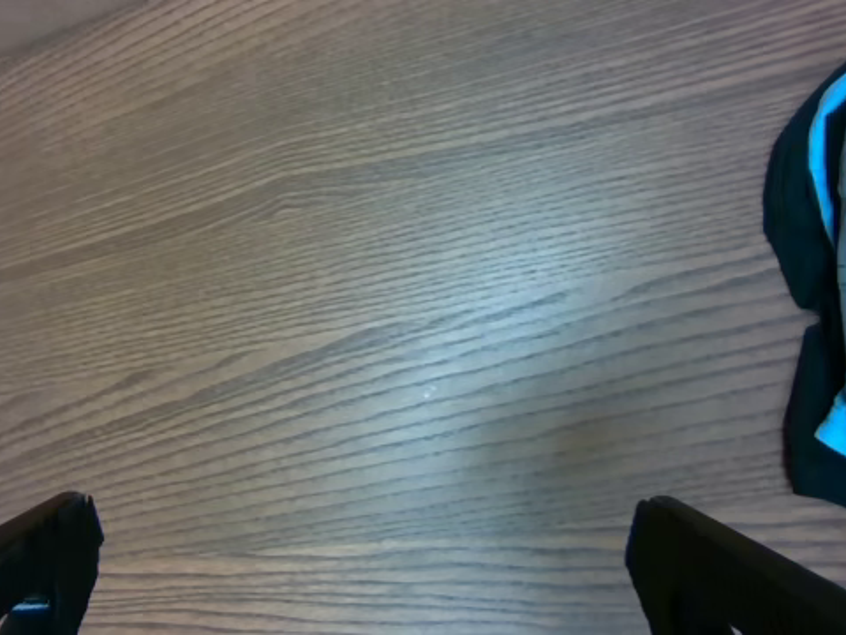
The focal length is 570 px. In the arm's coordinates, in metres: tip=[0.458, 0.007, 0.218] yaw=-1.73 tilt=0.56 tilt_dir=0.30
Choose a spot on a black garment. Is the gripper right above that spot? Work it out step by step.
Black garment: at (823, 475)
Going straight down, the gripper lands at: (475, 406)
Error right in the image ≈ 0.156 m
Error up in the image ≈ -0.027 m
Image right, in the arm's axes = (cos(yaw), sin(yaw)) = (cos(-1.73), sin(-1.73)) = (-0.159, -0.987)
Image up, in the arm's axes = (-sin(yaw), cos(yaw)) = (0.987, -0.159)
Move = error right × image right + error up × image up = 0.156 × (-0.159, -0.987) + (-0.027) × (0.987, -0.159) = (-0.051, -0.150) m
Target = tip + move = (0.458, 0.007) + (-0.051, -0.150) = (0.407, -0.143) m
Length of the move = √((-0.051)² + (-0.150)²) = 0.158 m
Lined up (within 0.02 m)? 0.158 ≥ 0.02, so no
